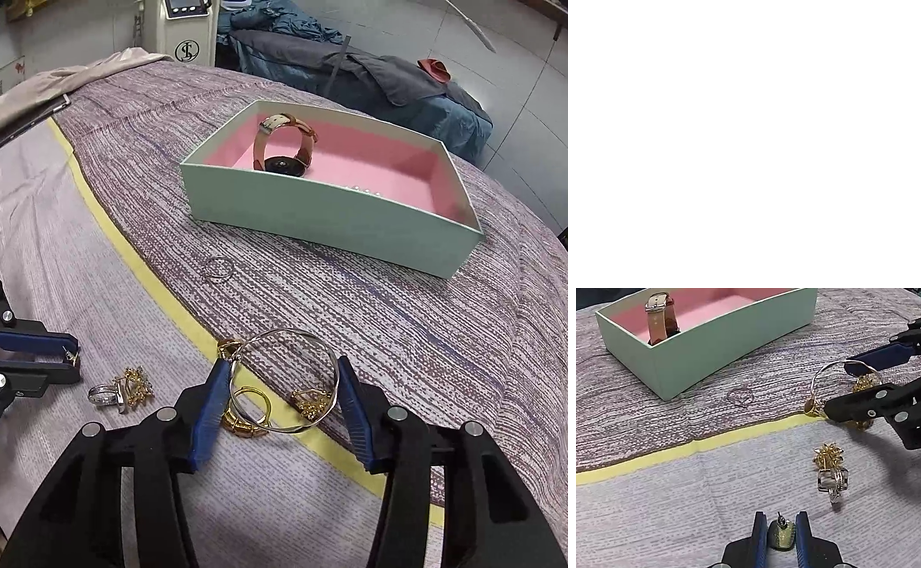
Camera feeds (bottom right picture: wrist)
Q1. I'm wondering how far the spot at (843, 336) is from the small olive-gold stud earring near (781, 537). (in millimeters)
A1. Estimated: 239 millimeters.

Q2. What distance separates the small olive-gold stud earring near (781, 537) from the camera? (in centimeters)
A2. About 11.7 centimeters from the camera.

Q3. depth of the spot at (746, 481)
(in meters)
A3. Estimated at 0.145 meters.

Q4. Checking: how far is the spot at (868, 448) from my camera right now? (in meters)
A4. The camera is 0.158 meters from the spot at (868, 448).

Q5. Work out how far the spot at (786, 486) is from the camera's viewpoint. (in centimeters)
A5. 14.1 centimeters.

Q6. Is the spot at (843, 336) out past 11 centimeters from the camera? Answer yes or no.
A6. yes

